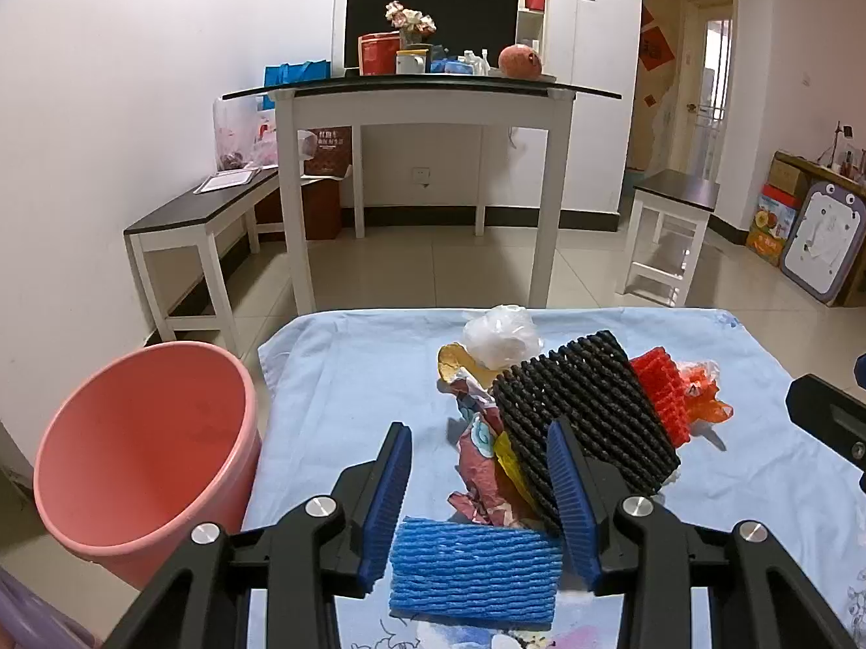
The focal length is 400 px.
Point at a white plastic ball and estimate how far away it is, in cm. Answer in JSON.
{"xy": [504, 335], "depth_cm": 31.9}
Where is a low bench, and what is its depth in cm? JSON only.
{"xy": [204, 218], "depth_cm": 82.0}
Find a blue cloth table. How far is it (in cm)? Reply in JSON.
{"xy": [360, 355], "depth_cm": 35.1}
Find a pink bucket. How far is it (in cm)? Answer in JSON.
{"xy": [145, 446], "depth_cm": 28.8}
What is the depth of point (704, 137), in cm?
271.7
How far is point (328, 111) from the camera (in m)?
0.701
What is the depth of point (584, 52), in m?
1.643
